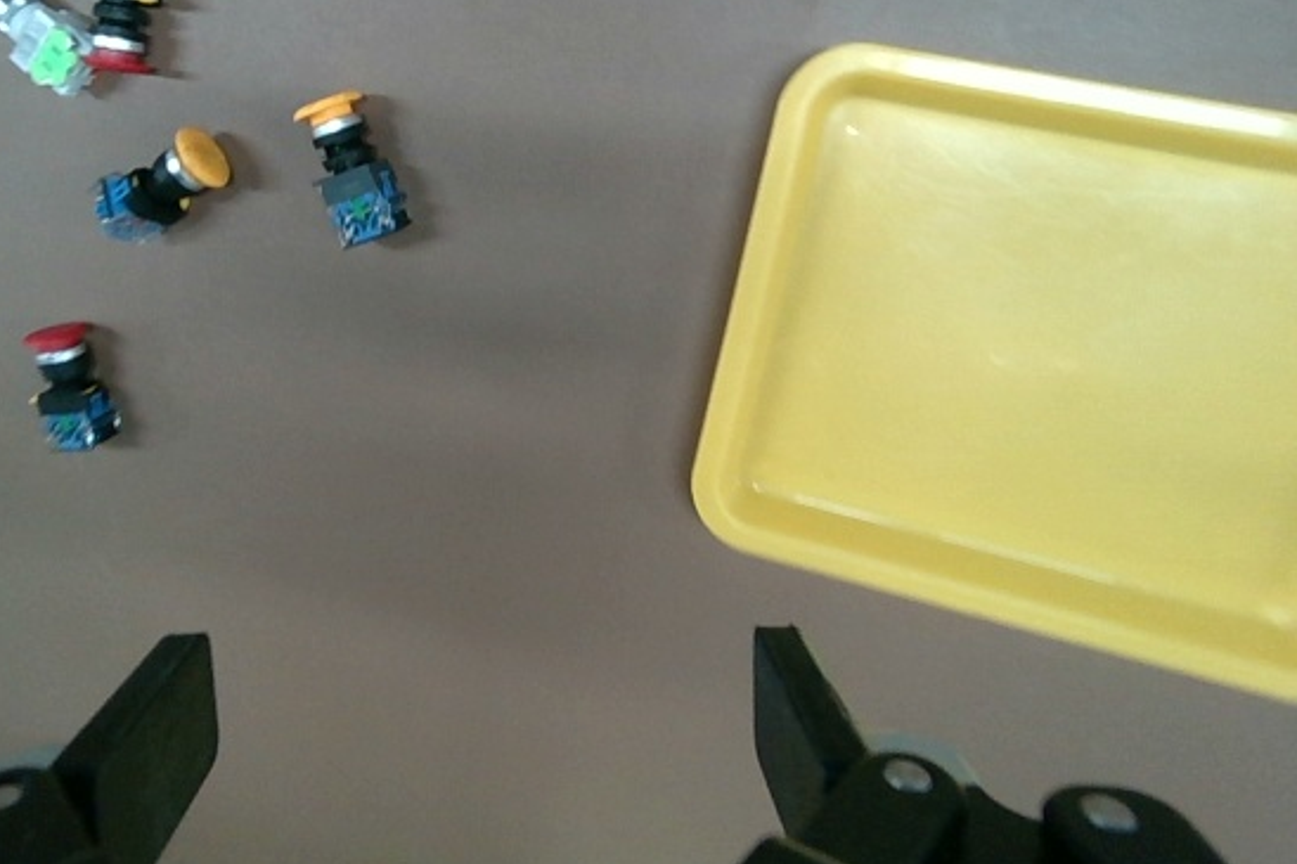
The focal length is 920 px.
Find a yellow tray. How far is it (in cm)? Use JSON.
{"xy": [777, 450], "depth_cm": 49.7}
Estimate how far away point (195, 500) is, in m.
0.601
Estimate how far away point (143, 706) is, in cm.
12.4
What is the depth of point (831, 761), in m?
0.113
